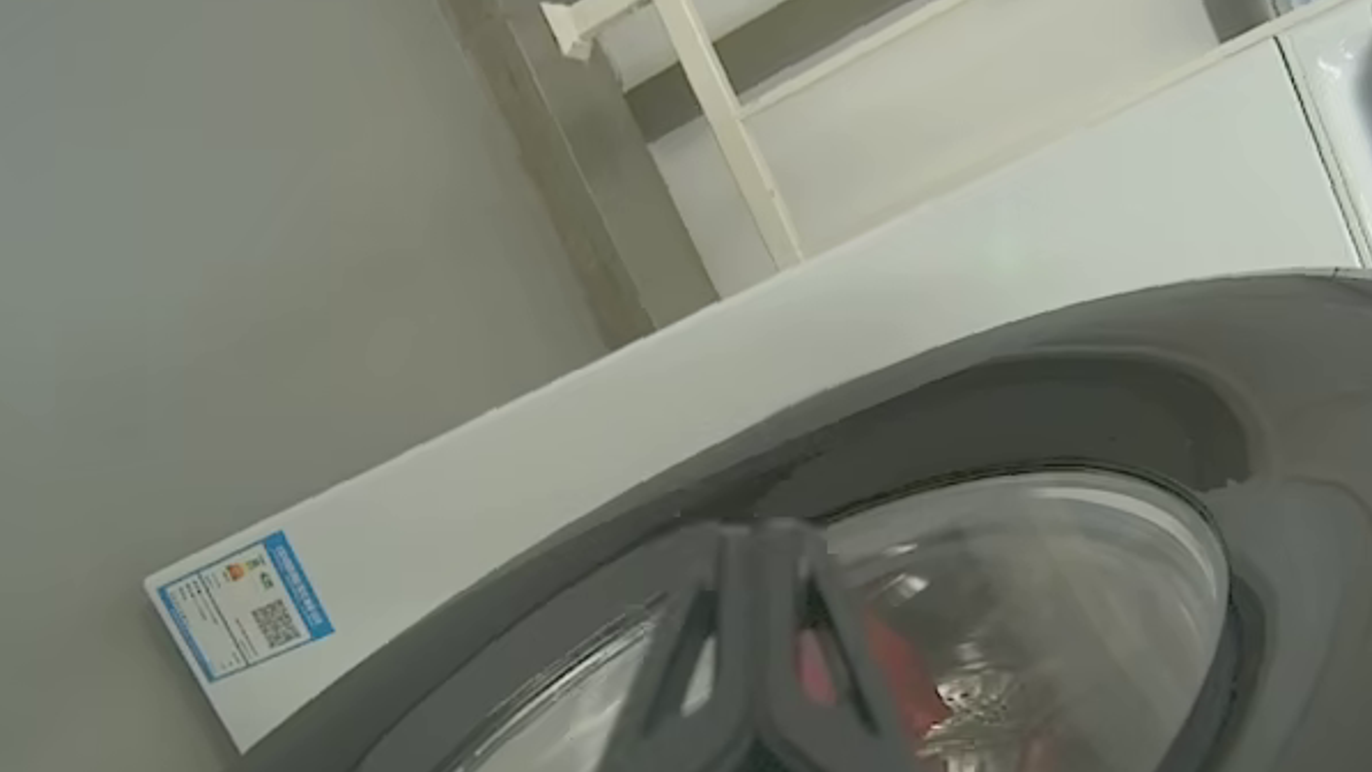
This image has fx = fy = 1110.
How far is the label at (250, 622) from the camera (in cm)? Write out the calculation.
Actual size ≈ 6.3 cm
Endpoints: (221, 559), (268, 659)
Size in the image = √((268 − 221)² + (659 − 559)²) = 110 px
Depth = focal length × actual size / size in the image = 1110 × 6.3 / 110 = 63.6 cm
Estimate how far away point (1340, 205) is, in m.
0.432
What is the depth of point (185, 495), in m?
0.710
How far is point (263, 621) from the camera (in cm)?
62.6
